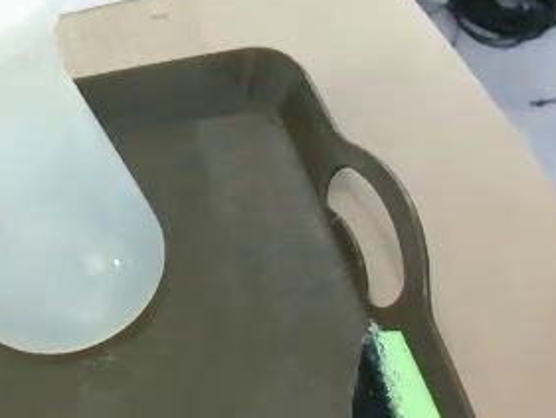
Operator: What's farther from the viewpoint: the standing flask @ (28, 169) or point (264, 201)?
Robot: I'd go with point (264, 201).
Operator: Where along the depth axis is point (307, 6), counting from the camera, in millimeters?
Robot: The camera is 510 millimeters from point (307, 6).
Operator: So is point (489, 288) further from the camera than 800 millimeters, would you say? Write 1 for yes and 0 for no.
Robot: 0
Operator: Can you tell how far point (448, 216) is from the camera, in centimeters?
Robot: Somewhere near 39.2 centimeters.
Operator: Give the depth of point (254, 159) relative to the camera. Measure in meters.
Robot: The depth is 0.404 meters.
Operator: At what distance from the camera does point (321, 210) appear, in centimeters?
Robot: 38.1 centimeters.
